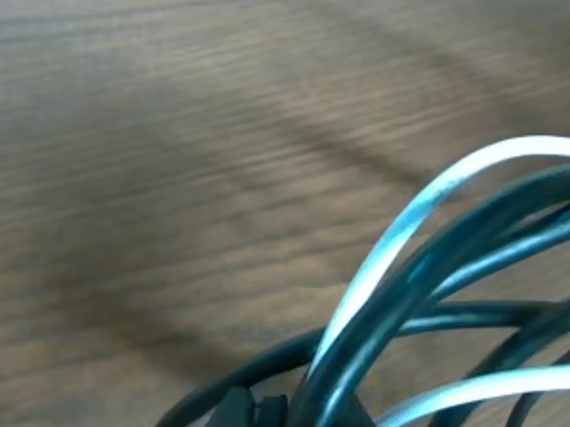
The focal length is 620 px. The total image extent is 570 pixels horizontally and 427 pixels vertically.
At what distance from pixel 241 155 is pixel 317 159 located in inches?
1.58

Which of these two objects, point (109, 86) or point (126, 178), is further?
point (109, 86)

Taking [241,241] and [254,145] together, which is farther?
[254,145]

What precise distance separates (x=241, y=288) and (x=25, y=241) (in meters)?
0.099

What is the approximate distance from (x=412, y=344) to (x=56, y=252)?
0.554 feet

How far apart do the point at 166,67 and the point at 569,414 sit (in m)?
0.267

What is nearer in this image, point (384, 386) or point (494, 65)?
point (384, 386)

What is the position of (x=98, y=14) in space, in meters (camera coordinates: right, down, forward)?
(-0.104, -0.111, 0.343)

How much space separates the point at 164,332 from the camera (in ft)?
0.897

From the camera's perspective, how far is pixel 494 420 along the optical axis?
281 mm

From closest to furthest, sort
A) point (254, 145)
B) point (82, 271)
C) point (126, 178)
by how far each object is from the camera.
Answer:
point (82, 271) → point (126, 178) → point (254, 145)

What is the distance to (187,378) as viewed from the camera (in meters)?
0.266

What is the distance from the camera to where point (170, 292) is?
0.923ft

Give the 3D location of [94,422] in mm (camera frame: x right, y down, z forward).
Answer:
(-77, 84, 253)

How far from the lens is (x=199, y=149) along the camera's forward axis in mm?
316

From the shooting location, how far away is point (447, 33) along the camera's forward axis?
384 millimetres

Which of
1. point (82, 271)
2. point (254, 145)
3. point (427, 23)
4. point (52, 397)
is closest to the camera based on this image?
point (52, 397)

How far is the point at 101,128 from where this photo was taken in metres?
0.312

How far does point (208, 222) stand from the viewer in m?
0.300

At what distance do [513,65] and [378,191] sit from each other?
0.137m

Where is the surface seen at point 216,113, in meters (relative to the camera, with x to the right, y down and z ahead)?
(-0.036, -0.053, 0.328)

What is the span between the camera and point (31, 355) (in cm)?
25.9

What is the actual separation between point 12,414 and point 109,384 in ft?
0.126
